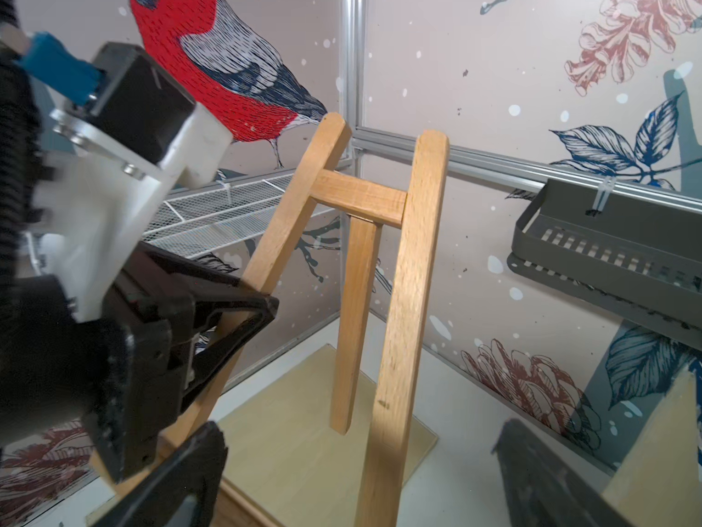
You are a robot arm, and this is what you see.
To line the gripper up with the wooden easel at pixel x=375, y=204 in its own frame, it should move 0.3 in right and 1.3 in up.
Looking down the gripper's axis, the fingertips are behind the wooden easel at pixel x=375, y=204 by 4.5 in.
